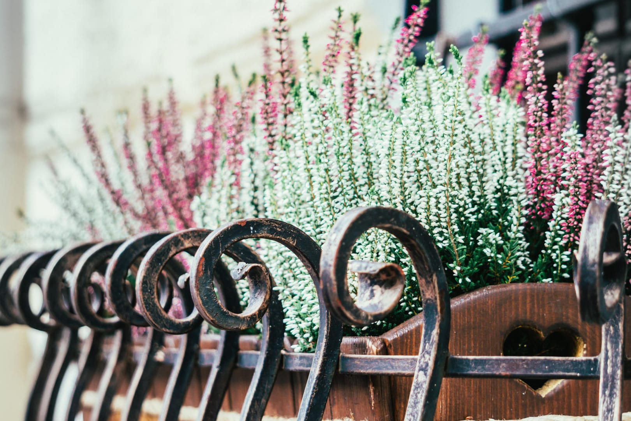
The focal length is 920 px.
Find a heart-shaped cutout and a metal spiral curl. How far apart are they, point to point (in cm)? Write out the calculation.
Heart-shaped cutout: pixel (542, 348), depth ≈ 77.6 cm
Metal spiral curl: pixel (599, 263), depth ≈ 56.6 cm
Offset across the image ≈ 8.6 cm
Depth offset = 77.6 - 56.6 = 21.0 cm
Total distance = √(offset across the image² + depth offset²) = √(8.6² + 21.0²) = 22.7 cm
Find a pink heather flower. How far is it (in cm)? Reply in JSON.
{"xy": [537, 122], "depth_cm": 78.3}
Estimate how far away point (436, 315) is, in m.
0.643
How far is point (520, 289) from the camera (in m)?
0.732
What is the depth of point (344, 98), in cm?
83.9
